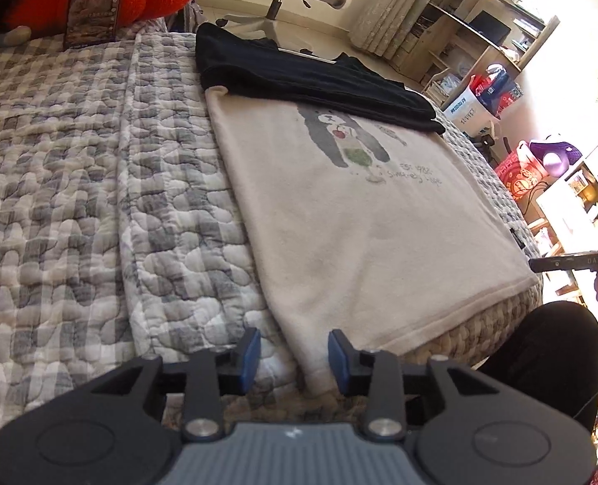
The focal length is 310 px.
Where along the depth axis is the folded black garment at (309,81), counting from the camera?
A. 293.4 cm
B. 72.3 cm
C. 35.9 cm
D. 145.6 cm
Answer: C
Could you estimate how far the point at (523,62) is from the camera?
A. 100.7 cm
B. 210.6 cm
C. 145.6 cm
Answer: C
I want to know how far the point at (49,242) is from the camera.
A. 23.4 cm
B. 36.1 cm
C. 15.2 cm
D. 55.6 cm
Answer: C
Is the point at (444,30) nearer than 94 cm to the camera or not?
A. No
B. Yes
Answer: A
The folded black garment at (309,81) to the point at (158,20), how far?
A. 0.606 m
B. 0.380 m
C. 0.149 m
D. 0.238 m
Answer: B
